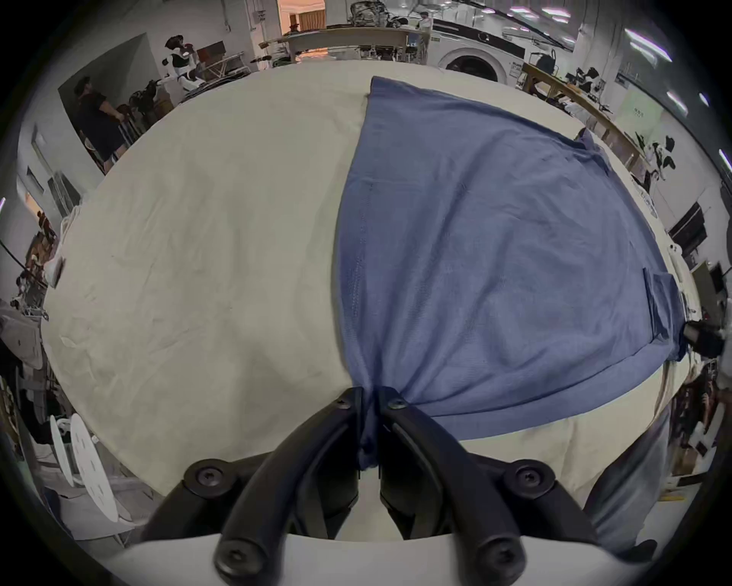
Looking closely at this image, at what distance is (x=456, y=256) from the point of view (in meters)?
0.146

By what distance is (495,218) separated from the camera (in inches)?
6.02

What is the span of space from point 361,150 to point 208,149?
21.4 cm

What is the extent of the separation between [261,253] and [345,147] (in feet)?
0.462

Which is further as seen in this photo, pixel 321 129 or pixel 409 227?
pixel 321 129

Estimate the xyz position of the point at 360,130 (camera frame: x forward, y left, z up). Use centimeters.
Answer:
(20.6, 0.6, 18.8)

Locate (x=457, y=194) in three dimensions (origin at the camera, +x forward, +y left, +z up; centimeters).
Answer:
(15.2, -7.2, 7.9)

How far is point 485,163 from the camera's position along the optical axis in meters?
0.198

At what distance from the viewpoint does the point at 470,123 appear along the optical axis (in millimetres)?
226

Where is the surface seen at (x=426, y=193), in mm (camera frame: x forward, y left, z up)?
(152, -46, 77)

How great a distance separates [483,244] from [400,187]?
78mm

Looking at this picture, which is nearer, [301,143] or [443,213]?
[443,213]

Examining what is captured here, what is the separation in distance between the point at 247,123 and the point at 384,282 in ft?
1.059

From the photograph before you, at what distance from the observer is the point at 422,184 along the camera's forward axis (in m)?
0.154

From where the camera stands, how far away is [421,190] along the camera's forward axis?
15.3 centimetres

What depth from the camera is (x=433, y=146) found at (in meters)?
0.201

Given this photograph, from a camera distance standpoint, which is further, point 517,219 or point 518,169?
point 518,169

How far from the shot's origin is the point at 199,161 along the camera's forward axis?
0.190 m

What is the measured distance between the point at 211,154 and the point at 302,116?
13.2cm

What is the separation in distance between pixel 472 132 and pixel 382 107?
12.9 cm

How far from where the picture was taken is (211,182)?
0.575 feet
